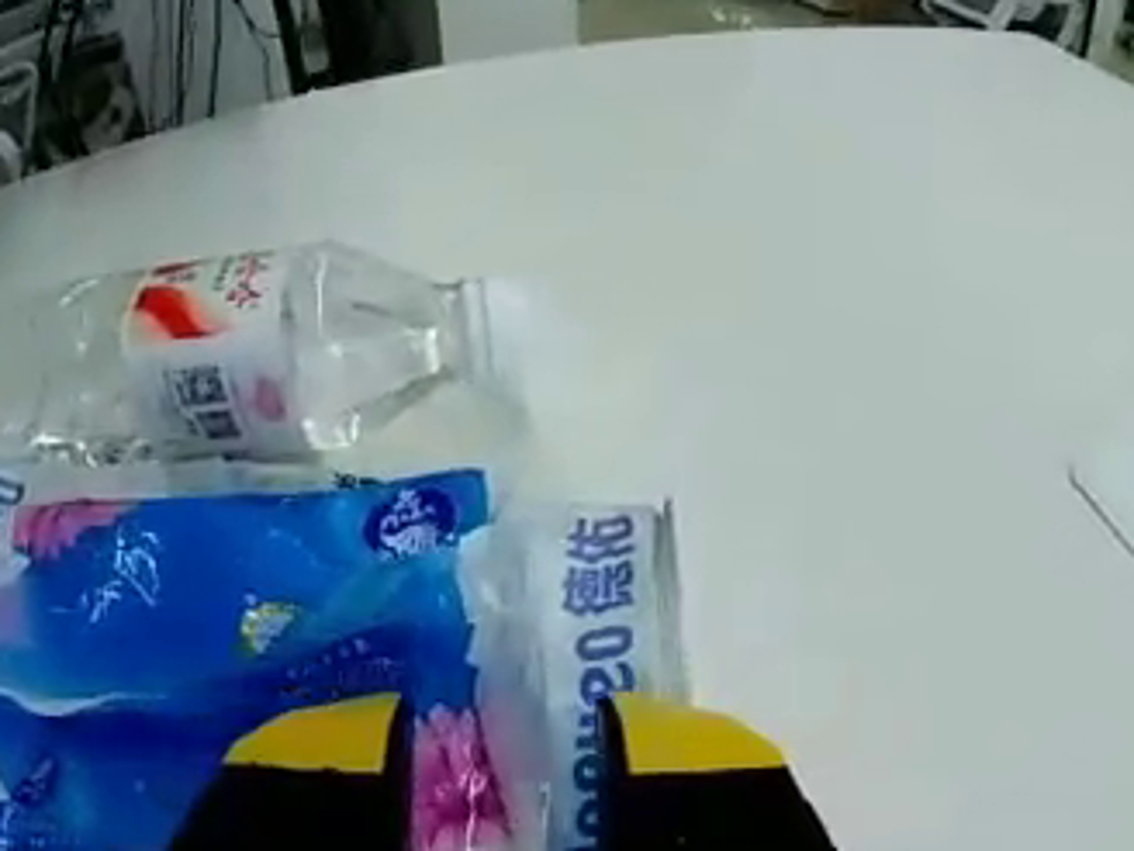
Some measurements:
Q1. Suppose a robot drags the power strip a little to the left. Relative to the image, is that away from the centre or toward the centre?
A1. Toward the centre.

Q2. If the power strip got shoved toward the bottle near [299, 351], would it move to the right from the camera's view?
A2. No.

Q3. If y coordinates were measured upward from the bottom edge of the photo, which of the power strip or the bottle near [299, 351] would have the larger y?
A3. The bottle.

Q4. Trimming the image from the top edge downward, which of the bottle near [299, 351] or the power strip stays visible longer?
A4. The power strip.

